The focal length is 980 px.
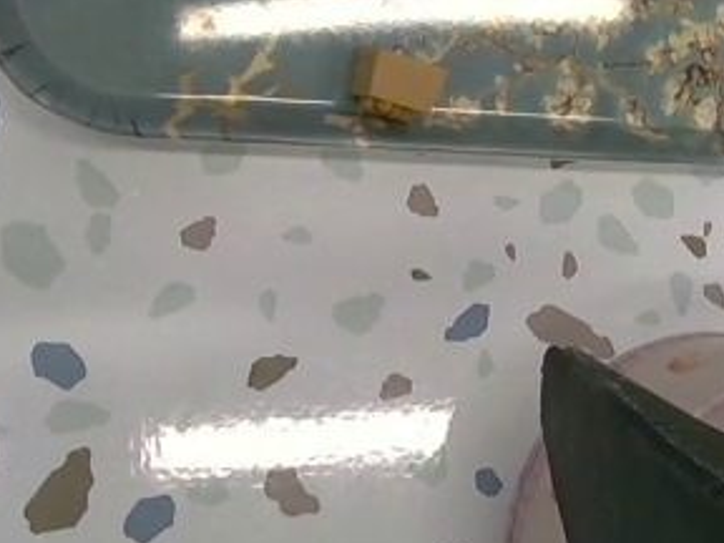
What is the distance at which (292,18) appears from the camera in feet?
0.895

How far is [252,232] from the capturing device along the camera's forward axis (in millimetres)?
280

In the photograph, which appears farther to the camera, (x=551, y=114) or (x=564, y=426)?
(x=551, y=114)

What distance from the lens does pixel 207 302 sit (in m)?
0.279

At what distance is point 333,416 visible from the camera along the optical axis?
29.2cm

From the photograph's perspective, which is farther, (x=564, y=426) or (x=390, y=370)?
(x=390, y=370)

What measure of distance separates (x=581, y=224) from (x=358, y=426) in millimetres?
93

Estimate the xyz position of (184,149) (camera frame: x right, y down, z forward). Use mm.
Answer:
(-50, -34, 273)

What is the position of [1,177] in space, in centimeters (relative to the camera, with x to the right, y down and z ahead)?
(-9.8, -2.6, 26.0)

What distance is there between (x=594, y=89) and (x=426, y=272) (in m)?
0.076

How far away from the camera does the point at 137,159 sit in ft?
0.885

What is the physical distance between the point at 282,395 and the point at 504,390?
69 mm

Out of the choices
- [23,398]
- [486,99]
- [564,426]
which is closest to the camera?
[564,426]

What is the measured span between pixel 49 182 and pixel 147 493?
0.092 metres

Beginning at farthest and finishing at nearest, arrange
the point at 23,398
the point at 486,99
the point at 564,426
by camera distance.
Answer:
the point at 486,99
the point at 23,398
the point at 564,426

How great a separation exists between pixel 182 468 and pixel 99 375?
0.118ft

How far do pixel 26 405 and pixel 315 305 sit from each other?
86 mm

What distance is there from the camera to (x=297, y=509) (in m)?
0.291

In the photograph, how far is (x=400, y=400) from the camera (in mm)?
297

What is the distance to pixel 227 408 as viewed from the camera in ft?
0.928

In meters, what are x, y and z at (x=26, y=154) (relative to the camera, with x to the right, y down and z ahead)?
(-0.092, -0.032, 0.262)

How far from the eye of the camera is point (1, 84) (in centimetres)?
25.8

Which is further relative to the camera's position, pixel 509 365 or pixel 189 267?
pixel 509 365
